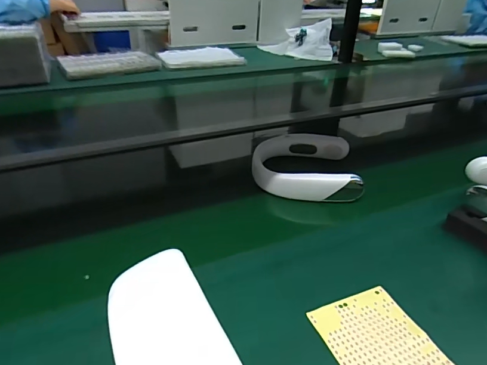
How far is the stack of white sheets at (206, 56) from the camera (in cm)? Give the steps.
Edge pixels: (161, 62), (243, 56)
Physical span: about 32.7 cm
Span in the image = sqrt((243 - 161)^2 + (62 - 56)^2) = 82 px
Focal length: about 360 px
Depth = focal length * physical span / span in the image = 360 * 32.7 / 82 = 143.6 cm
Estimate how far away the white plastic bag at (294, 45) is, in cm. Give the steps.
Edge pixels: (257, 46), (330, 42)
Physical span: about 32.8 cm
Span in the image = sqrt((330 - 257)^2 + (46 - 42)^2) = 73 px
Depth = focal length * physical span / span in the image = 360 * 32.8 / 73 = 161.8 cm
